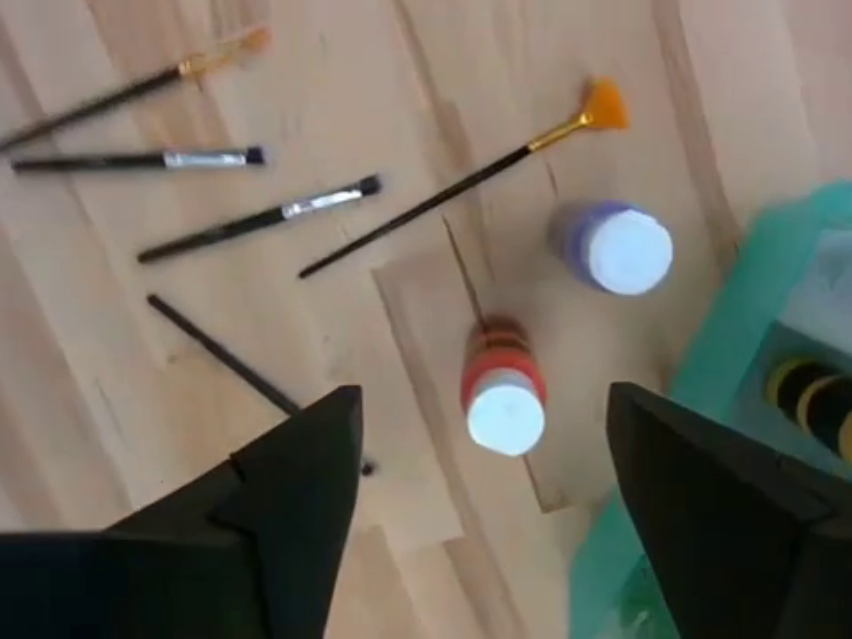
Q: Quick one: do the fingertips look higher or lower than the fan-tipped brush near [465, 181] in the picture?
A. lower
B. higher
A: A
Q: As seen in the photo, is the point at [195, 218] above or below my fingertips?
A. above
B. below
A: A
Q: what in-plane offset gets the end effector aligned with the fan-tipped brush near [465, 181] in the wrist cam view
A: 0.2 cm to the left, 1.8 cm up
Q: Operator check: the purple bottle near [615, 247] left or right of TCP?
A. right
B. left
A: A
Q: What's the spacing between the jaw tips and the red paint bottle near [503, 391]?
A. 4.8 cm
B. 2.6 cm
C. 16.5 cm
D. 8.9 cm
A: D
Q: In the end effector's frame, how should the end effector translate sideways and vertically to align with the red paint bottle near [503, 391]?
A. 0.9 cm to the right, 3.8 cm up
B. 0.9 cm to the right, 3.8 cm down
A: B
